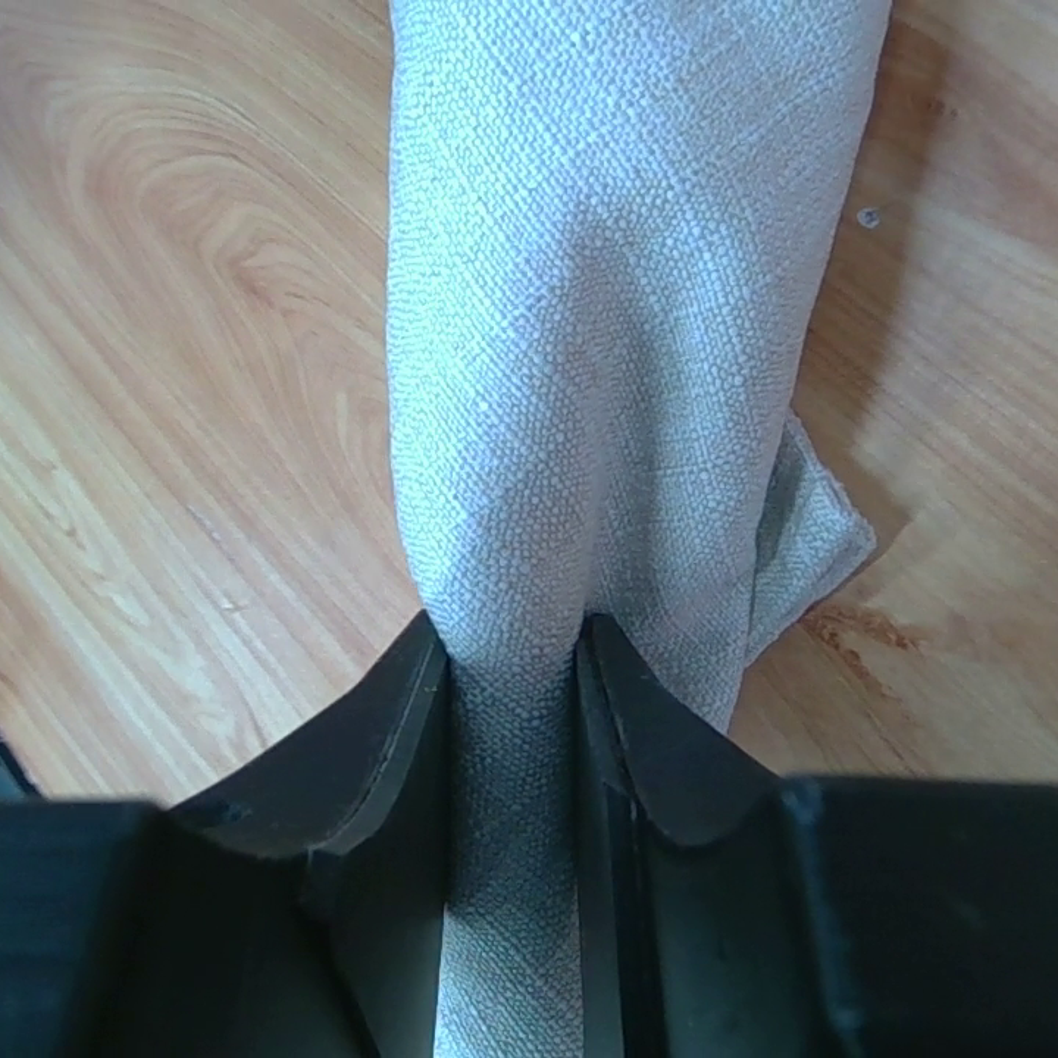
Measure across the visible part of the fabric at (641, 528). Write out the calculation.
True span ≈ 7.0 cm
Edges: (399, 524), (872, 532)
Span in pixels = sqrt((872 - 399)^2 + (532 - 524)^2) = 473 px
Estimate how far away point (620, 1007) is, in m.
0.083
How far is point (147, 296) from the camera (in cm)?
21.7
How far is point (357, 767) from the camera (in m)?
0.086
